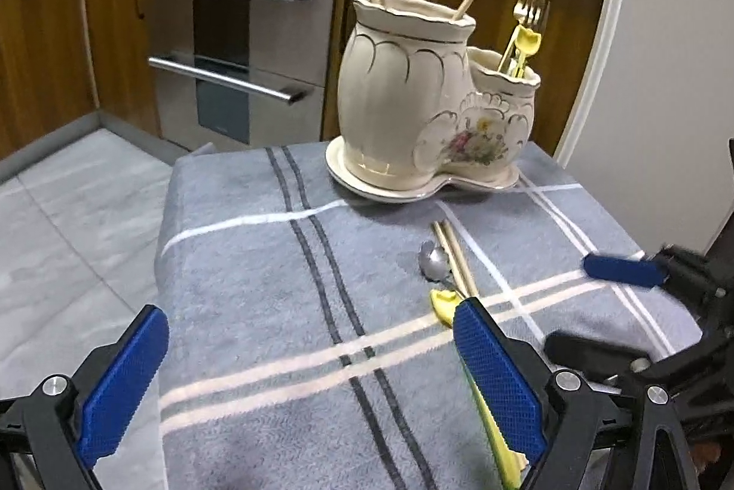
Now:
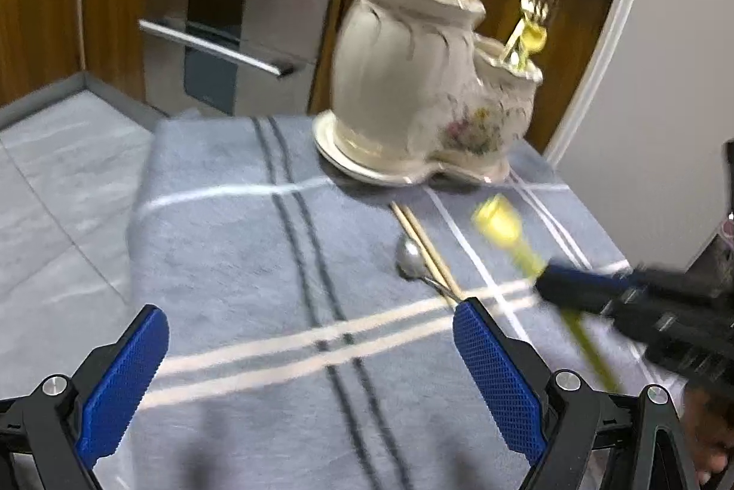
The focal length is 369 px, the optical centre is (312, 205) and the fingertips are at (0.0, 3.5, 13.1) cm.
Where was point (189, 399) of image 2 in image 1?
[219, 417]
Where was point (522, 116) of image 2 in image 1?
[524, 122]
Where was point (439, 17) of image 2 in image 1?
[430, 35]
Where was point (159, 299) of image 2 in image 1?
[187, 327]
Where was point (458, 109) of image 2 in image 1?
[460, 122]
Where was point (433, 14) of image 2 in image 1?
[424, 34]
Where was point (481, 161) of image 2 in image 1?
[489, 169]
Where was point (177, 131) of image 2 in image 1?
[194, 166]
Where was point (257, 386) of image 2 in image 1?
[283, 402]
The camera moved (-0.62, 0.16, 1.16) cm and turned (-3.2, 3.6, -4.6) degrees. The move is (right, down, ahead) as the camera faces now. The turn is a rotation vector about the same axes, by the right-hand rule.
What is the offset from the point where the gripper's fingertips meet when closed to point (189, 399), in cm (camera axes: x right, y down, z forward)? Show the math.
Same point in image 1: (219, 417)
Lens distortion: too large to triangulate
Depth ≈ 14.3 cm
Right of the camera ≈ -5.6 cm
Down from the camera ≈ 8.7 cm
Offset = (right, down, depth) - fingertips = (-5.6, 8.7, 14.3) - (0.0, 3.5, 13.1) = (-5.6, 5.2, 1.2) cm
Between the fingers? no
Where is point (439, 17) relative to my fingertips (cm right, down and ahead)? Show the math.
Same point in image 1: (430, 35)
Lens distortion: too large to triangulate
Depth ≈ 18.8 cm
Right of the camera ≈ 7.5 cm
Down from the camera ≈ -11.1 cm
Offset = (right, down, depth) - fingertips = (7.5, -11.1, 18.8) - (0.0, 3.5, 13.1) = (7.5, -14.6, 5.7) cm
Between the fingers? no
